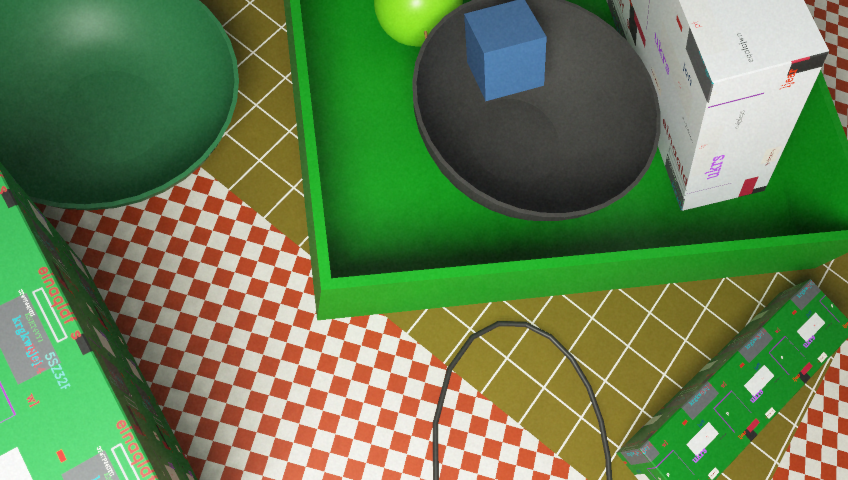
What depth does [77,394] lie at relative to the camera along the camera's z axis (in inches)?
12.09

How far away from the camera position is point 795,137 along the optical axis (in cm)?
59.3

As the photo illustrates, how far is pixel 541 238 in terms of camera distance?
1.833 ft

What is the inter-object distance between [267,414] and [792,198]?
1.468ft

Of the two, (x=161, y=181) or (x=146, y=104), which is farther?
(x=146, y=104)

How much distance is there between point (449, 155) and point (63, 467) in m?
0.343

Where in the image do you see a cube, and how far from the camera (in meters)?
[505, 49], 0.514 meters

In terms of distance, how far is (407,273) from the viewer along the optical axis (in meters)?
0.454

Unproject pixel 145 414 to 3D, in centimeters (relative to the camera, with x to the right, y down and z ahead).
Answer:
(-14.3, 9.0, 37.8)

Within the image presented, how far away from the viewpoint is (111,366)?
34.8 centimetres

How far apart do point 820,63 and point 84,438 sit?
0.413 m

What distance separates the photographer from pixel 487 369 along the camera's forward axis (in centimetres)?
51.9

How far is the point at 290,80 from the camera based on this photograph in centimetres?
57.3

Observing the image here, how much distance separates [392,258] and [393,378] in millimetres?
86

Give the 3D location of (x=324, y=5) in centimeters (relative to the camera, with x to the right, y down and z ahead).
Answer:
(-8.1, -19.1, 59.9)

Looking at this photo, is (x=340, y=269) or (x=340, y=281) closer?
(x=340, y=281)

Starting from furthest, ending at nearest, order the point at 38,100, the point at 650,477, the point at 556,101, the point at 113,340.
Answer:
the point at 556,101 > the point at 38,100 > the point at 650,477 > the point at 113,340

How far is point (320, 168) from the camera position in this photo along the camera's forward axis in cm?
54.8
